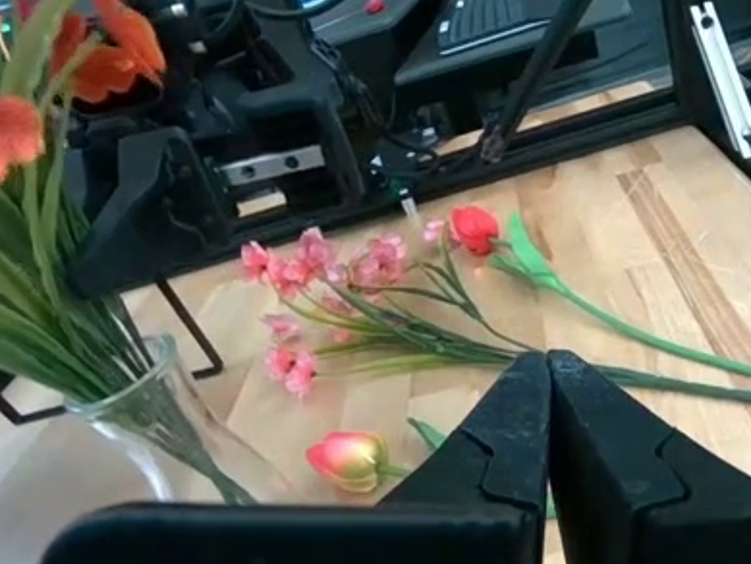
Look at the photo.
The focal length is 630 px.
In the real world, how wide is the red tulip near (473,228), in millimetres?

The red tulip near (473,228): about 41 mm.

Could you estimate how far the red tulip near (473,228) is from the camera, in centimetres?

That's 52.4 cm.

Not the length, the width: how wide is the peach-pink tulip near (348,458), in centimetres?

Approximately 3.0 cm.

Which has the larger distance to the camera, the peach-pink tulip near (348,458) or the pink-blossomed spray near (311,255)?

My answer is the pink-blossomed spray.

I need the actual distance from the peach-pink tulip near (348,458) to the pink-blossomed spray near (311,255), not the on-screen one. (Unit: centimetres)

Around 18.7 cm.

